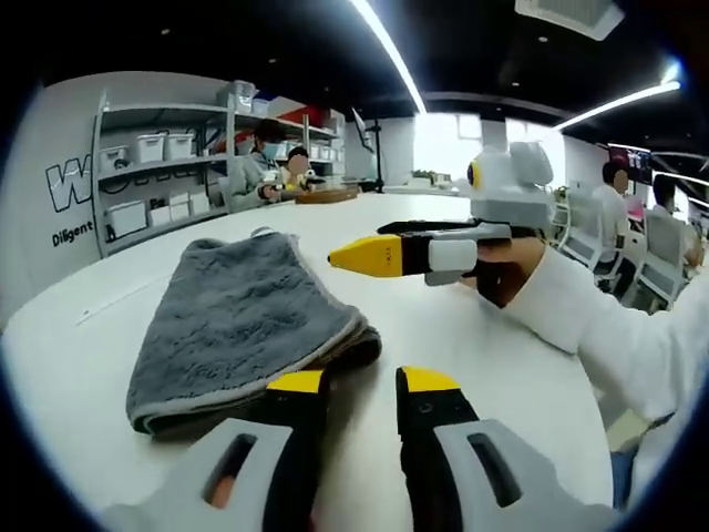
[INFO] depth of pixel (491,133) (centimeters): 443.8
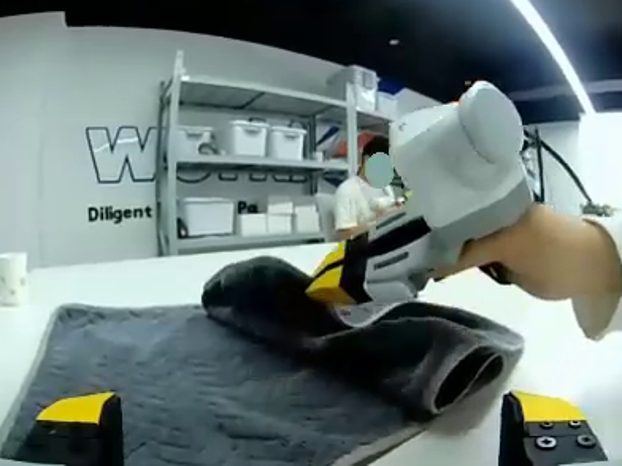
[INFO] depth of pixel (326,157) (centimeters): 337.3
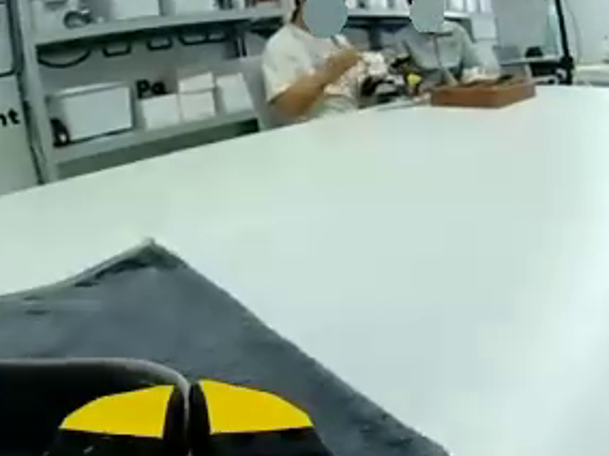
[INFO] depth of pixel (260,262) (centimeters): 41.1
